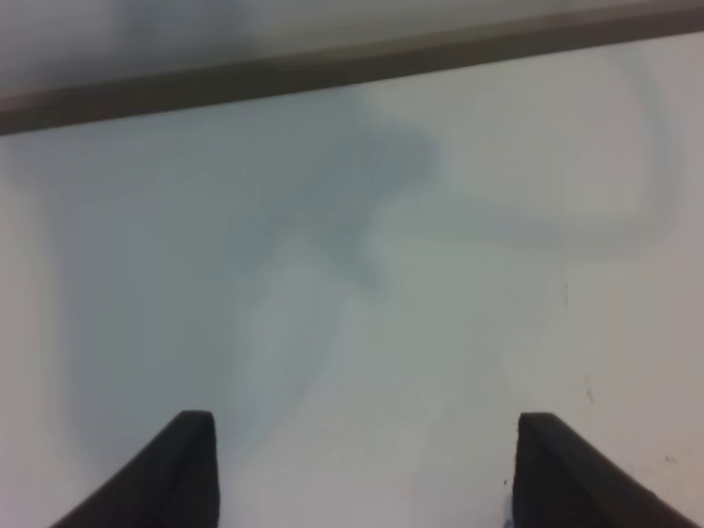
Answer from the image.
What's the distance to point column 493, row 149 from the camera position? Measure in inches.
12.4 inches.
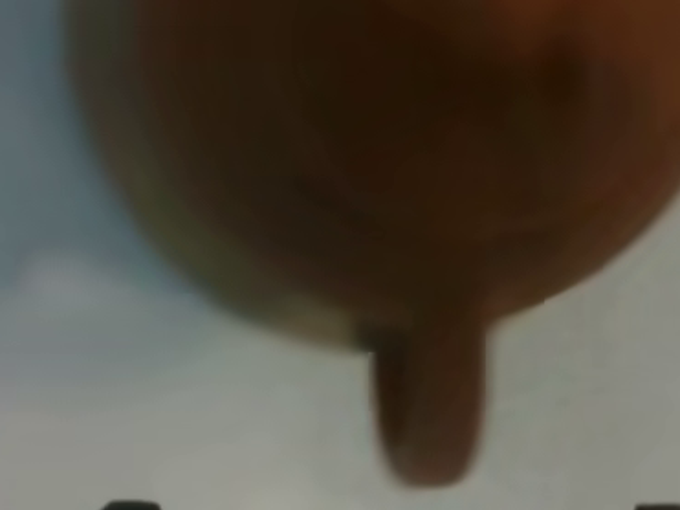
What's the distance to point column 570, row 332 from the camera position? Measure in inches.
8.3 inches.
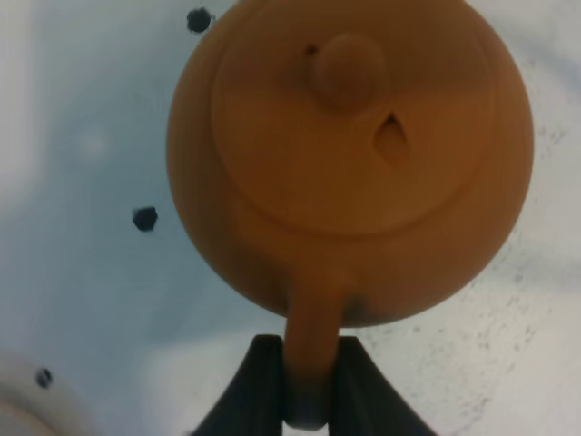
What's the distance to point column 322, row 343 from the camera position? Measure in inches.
3.9 inches.
